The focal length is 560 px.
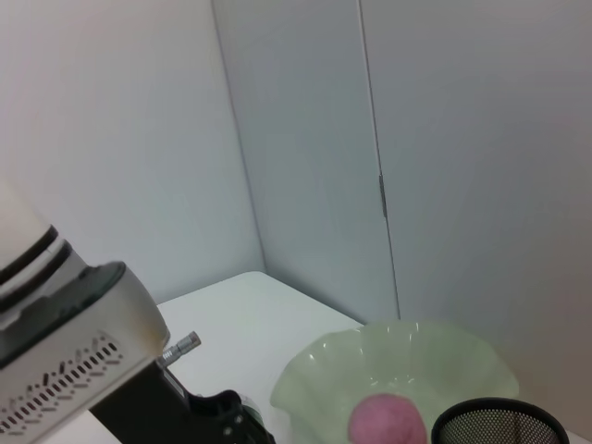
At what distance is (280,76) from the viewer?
743 mm

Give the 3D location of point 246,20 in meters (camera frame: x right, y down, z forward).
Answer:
(-0.077, -0.281, 0.781)

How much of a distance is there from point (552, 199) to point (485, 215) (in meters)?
0.072

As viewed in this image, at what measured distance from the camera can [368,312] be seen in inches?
28.44

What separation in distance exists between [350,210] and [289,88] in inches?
7.14

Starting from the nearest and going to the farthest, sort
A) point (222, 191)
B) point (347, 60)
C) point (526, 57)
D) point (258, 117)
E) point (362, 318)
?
point (526, 57), point (347, 60), point (362, 318), point (258, 117), point (222, 191)

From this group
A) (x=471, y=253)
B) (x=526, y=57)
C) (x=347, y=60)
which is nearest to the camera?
(x=526, y=57)

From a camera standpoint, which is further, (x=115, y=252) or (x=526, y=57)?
(x=115, y=252)

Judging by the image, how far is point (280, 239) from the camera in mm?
906

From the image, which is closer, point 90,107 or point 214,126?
point 90,107

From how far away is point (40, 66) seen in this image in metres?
0.776

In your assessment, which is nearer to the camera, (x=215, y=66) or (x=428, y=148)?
(x=428, y=148)

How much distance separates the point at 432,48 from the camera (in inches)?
19.21

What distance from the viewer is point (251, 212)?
3.218 ft

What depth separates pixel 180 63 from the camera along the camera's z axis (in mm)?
873

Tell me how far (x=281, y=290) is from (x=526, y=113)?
53.6 cm

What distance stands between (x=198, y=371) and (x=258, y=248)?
1.126 feet

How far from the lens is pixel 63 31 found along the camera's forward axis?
2.566 ft

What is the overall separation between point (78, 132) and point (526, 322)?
65.1 cm

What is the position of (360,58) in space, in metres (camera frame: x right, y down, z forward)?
(0.060, -0.170, 0.580)

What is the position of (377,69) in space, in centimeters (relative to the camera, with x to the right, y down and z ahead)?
(7.5, -15.3, 56.1)

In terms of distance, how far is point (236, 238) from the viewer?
0.978 m

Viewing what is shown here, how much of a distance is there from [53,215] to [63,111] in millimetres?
150
